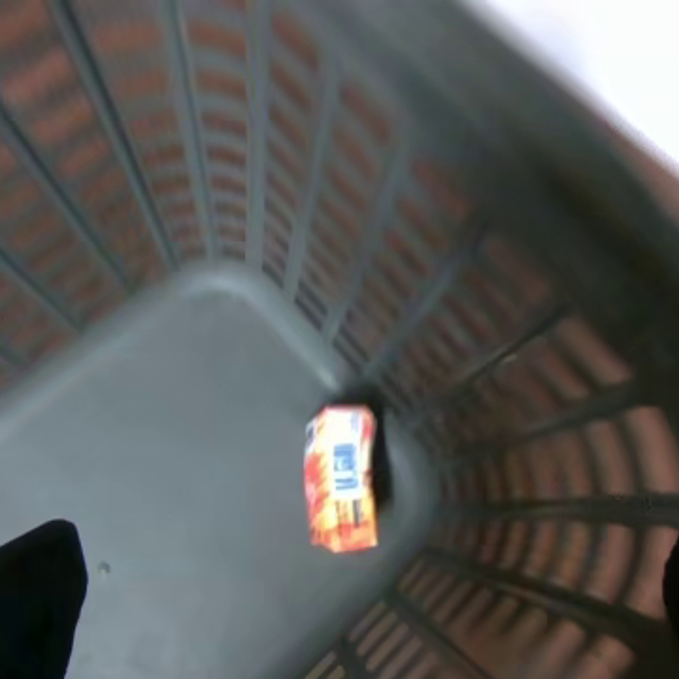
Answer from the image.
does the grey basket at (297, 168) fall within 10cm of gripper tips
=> no
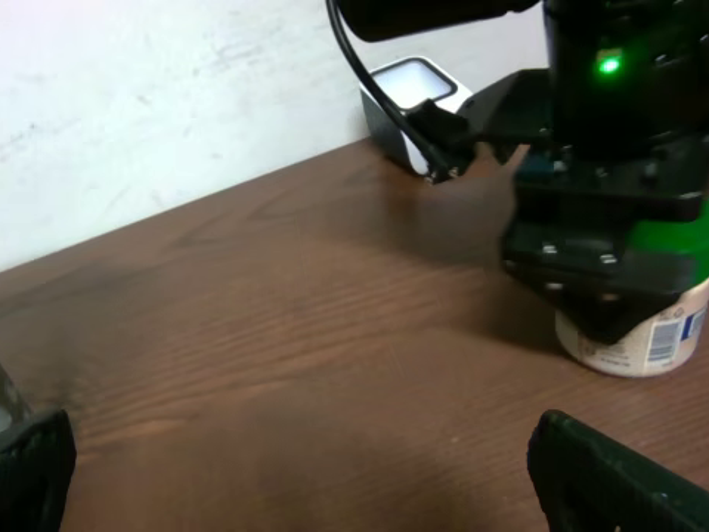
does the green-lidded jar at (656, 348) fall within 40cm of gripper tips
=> yes
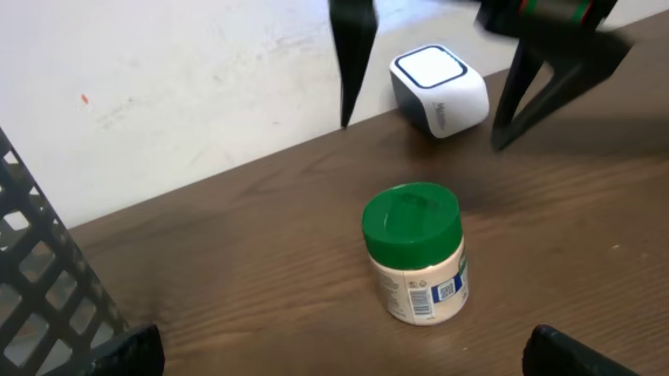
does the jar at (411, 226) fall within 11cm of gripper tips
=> no
